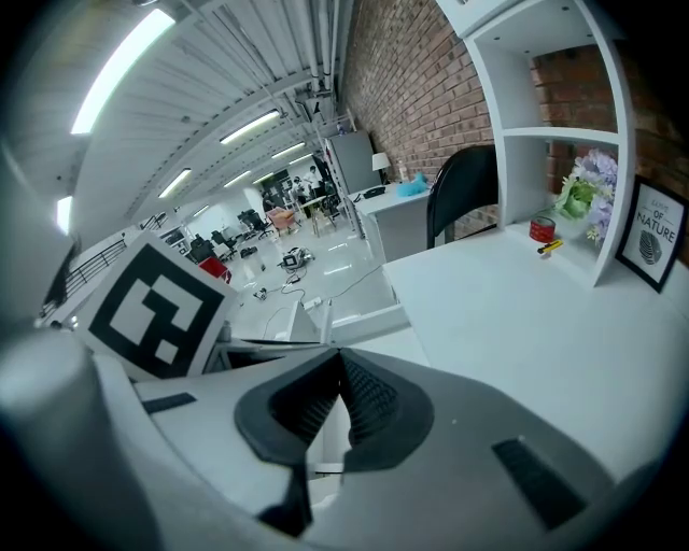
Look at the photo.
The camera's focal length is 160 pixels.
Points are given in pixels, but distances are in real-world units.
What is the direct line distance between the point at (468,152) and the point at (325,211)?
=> 4.04 metres
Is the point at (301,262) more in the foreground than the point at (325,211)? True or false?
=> true
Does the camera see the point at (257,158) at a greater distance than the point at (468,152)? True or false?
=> true
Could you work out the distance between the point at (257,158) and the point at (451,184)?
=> 4.69 metres
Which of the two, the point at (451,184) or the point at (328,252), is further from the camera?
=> the point at (328,252)
